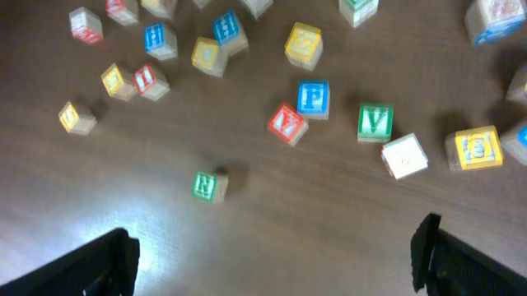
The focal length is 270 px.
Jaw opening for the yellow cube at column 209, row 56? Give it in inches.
Approximately 1.7 in.
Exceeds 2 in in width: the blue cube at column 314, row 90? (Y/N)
N.
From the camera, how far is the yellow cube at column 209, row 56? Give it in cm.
Approximately 32.7 cm.
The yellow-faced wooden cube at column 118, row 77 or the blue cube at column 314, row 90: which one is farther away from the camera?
The yellow-faced wooden cube.
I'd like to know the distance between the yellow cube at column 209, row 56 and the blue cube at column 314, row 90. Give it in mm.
Approximately 137 mm.
